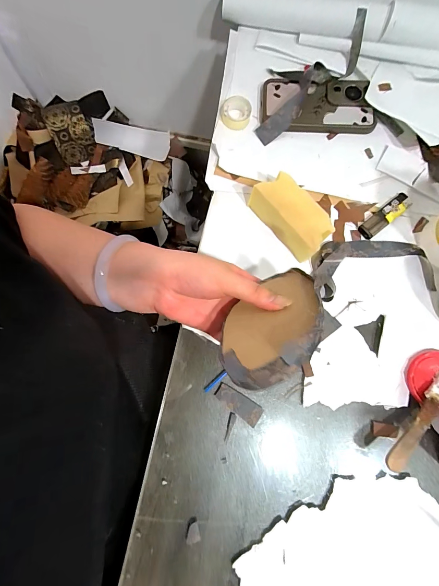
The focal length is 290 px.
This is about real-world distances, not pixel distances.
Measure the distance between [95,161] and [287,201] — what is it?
2.101 ft

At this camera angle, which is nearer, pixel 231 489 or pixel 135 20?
pixel 231 489

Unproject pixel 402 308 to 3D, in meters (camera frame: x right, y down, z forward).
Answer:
(0.238, 0.020, 0.377)

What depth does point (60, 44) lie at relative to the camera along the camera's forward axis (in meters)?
0.588

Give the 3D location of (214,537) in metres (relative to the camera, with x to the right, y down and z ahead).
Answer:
(-0.006, 0.276, 0.328)

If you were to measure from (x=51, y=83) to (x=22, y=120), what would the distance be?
0.396ft

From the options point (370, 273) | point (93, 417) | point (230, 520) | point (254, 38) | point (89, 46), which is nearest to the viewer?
point (93, 417)

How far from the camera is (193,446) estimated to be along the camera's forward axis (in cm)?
34.7

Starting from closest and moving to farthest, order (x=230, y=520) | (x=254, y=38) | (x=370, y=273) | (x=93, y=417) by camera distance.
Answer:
(x=93, y=417) → (x=230, y=520) → (x=370, y=273) → (x=254, y=38)

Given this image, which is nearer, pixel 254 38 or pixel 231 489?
pixel 231 489

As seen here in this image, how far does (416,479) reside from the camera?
0.340 m

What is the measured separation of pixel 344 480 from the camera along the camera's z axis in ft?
1.116

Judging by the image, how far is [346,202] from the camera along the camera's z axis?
40.2 cm

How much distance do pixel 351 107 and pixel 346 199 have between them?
0.437 ft

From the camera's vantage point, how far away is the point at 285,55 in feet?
1.450

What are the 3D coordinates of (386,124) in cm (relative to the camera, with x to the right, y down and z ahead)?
(24.1, -24.2, 41.8)

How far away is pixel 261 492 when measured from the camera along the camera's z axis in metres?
0.337

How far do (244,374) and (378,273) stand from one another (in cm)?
25.8

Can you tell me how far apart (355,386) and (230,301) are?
0.195m

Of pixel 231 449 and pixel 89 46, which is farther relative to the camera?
pixel 89 46

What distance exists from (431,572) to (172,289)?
42.4cm

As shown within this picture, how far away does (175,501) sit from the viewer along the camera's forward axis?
1.095 feet

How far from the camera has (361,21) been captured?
0.404 meters
